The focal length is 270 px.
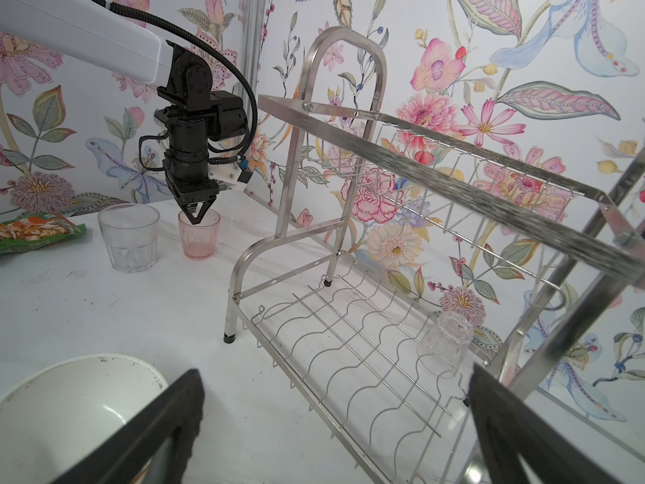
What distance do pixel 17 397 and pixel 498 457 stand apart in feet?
1.041

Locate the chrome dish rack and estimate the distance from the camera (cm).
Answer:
(440, 190), 16.0 cm

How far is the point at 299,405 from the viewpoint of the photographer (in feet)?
1.216

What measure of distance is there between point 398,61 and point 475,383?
1.977 feet

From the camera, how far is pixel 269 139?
80.1cm

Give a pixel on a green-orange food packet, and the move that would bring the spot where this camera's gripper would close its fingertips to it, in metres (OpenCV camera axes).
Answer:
(19, 233), offset (-0.493, -0.060, 0.362)

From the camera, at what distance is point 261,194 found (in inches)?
34.71

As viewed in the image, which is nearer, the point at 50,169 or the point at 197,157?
the point at 197,157

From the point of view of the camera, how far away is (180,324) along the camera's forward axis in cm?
42.9

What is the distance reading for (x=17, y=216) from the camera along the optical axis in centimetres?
55.6

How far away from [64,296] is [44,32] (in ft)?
1.094

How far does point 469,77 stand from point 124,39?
20.43 inches

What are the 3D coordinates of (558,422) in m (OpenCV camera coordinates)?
(0.390, 0.277, 0.444)

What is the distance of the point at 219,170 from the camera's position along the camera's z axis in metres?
0.502

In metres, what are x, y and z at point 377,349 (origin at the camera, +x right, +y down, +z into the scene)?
(0.096, 0.173, 0.473)

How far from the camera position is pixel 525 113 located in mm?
437

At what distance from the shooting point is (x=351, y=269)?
0.656 m

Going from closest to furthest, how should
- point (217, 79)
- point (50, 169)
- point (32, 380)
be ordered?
point (32, 380), point (50, 169), point (217, 79)

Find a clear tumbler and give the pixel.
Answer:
(444, 345)

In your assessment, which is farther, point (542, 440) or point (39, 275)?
point (39, 275)

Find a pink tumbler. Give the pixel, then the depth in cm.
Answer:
(199, 239), 52.8 cm
